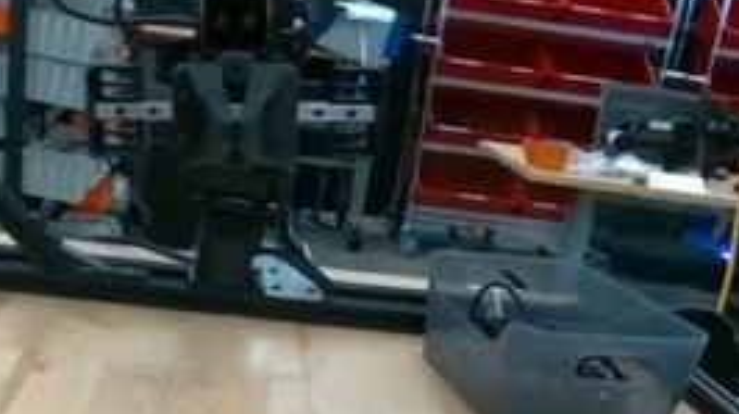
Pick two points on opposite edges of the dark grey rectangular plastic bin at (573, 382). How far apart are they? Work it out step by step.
Physical span ≈ 18.7 cm
Edge pixels: (427, 342), (696, 366)
Span in the image = sqrt((696 - 427)^2 + (366 - 342)^2) = 270 px
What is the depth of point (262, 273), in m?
0.766
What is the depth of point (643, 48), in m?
4.055
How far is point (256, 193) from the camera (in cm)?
72.7
